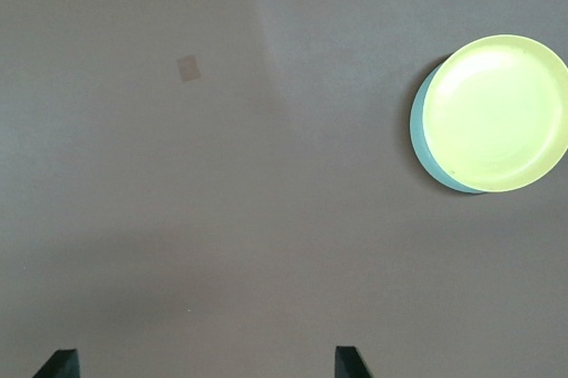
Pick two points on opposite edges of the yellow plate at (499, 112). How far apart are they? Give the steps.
Physical size ≈ 18.4 cm
Edge pixels: (494, 36), (494, 192)
Size in pixels = 192 - 36 = 156 px
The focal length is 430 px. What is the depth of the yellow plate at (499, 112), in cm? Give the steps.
Distance from the camera = focal length × physical size / size in pixels = 430 × 18.4 / 156 = 50.7 cm
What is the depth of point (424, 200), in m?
0.558
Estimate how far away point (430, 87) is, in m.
0.502
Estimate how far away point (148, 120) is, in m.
0.549
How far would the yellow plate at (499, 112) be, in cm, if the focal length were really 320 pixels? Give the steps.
Distance from the camera = focal length × physical size / size in pixels = 320 × 18.4 / 156 = 37.7 cm
